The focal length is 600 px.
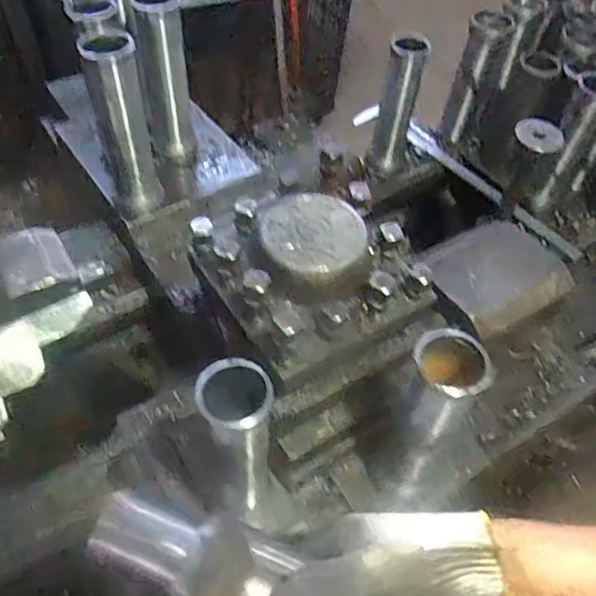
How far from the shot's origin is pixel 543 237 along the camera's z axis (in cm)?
80.2

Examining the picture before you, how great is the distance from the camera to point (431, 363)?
1.526 ft

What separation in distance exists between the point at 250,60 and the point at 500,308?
4.492 ft

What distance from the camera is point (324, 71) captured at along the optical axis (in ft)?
6.421

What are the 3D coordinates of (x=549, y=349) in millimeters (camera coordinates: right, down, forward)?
(279, 57, 666)

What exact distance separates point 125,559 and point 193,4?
1.626 meters

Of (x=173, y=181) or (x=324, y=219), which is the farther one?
(x=173, y=181)

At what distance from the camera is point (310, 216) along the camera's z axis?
467 mm

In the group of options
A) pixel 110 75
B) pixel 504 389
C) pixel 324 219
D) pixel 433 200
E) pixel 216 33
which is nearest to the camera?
pixel 324 219

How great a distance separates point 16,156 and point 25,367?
1.870 m

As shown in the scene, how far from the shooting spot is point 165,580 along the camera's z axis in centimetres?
34.8

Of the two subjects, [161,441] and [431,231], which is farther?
[431,231]

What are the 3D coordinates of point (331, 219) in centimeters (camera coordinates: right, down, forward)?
(2.6, -6.1, 46.5)

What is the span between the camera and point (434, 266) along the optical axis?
591mm

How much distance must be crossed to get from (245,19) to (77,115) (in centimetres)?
103.5

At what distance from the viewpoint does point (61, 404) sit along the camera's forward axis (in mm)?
918

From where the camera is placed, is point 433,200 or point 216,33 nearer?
point 433,200

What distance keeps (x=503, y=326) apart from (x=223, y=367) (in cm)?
30.9

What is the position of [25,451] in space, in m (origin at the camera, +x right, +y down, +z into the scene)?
(-0.407, 0.229, 0.886)

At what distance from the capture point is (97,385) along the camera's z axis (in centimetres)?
93.1

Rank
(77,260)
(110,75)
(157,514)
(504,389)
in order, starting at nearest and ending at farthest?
1. (157,514)
2. (110,75)
3. (504,389)
4. (77,260)

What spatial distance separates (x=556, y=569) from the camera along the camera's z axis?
0.345 meters

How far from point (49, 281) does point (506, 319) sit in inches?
16.59
